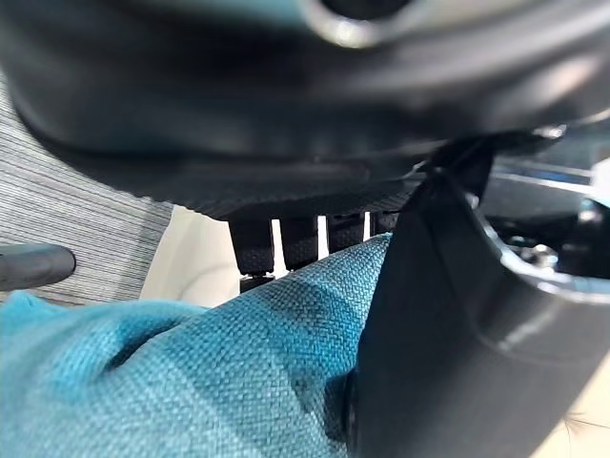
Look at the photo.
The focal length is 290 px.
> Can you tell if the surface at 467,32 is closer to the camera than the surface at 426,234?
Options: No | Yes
Yes
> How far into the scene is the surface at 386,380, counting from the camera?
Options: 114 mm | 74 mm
74 mm
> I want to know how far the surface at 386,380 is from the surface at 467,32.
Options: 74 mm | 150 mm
74 mm
